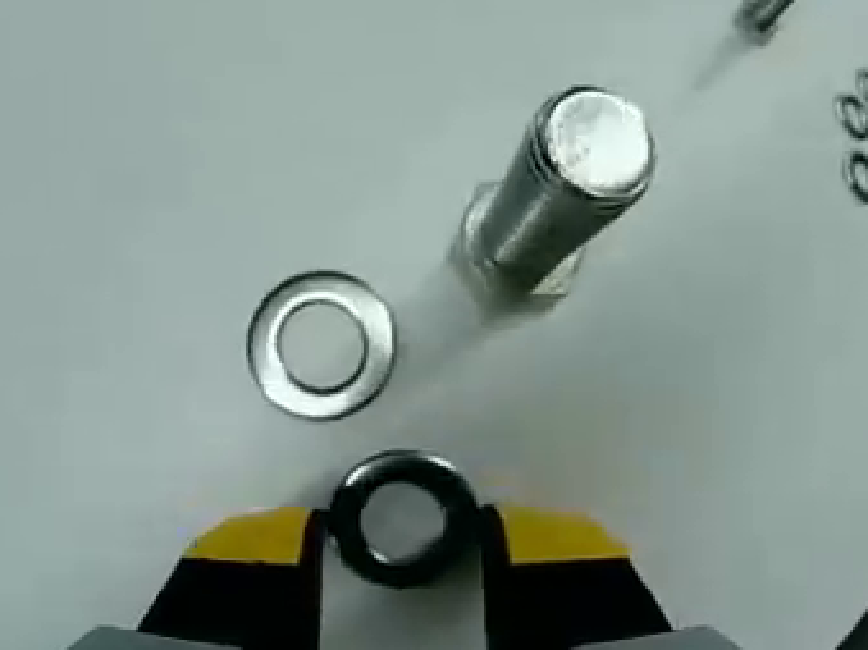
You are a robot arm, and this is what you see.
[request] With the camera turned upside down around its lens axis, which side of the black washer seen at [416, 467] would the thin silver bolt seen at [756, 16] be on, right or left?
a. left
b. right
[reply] a
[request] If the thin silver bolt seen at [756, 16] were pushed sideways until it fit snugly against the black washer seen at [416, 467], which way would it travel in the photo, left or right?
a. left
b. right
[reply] a
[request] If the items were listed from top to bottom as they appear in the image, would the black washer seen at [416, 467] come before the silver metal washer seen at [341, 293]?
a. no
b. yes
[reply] a
